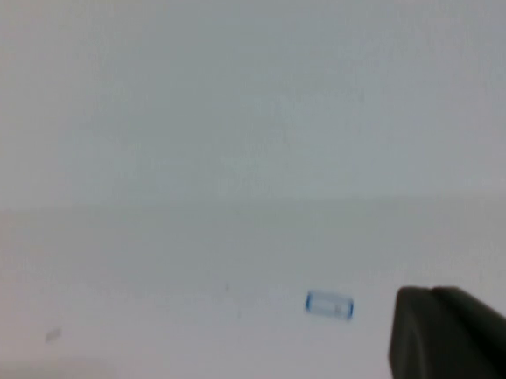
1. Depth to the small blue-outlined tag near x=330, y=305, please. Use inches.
17
